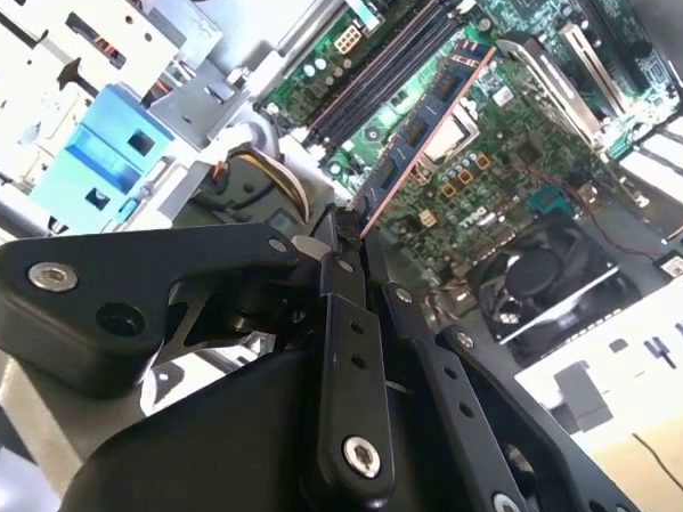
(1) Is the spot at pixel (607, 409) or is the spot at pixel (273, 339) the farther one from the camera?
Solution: the spot at pixel (607, 409)
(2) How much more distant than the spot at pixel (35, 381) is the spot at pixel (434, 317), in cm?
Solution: ~31.5 centimetres
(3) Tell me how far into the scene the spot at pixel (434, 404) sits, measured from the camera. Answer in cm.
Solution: ~8.1 centimetres
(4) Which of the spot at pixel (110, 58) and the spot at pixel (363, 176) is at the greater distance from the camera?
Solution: the spot at pixel (363, 176)
